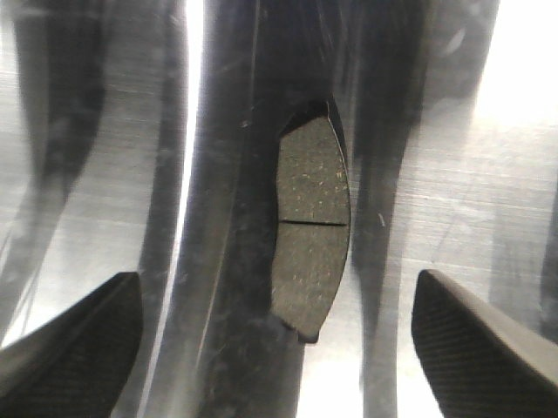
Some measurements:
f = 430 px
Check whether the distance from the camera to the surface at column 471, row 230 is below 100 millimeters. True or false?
False
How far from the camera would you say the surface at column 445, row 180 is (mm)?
204 millimeters
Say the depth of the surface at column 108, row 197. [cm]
21.9 centimeters
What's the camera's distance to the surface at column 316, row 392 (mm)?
220 millimeters
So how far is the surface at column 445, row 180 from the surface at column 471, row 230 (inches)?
1.0 inches
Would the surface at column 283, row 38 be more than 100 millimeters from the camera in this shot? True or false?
True
